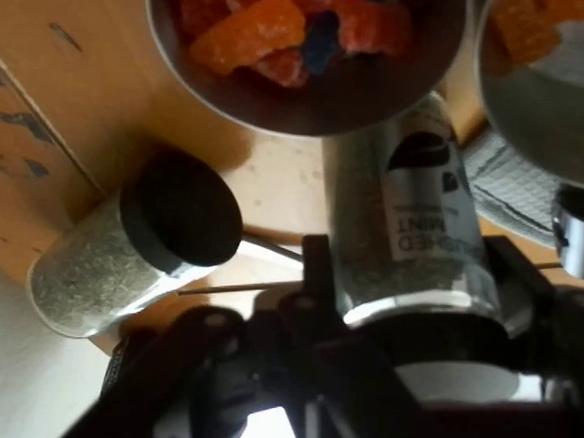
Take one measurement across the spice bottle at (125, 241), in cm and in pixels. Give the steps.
Real span ≈ 4.0 cm
Edge pixels: (96, 207), (169, 292)
Span in the image = √((169 - 96)² + (292 - 207)²) = 112 px
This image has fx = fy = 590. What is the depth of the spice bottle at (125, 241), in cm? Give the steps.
Depth = focal length × real span / span in the image = 590 × 4.0 / 112 = 21.1 cm
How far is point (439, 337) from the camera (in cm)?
12.9
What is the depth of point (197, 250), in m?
0.204
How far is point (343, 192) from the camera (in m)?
0.162
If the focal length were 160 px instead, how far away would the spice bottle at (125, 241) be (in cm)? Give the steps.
Depth = focal length × real span / span in the image = 160 × 4.0 / 112 = 5.7 cm
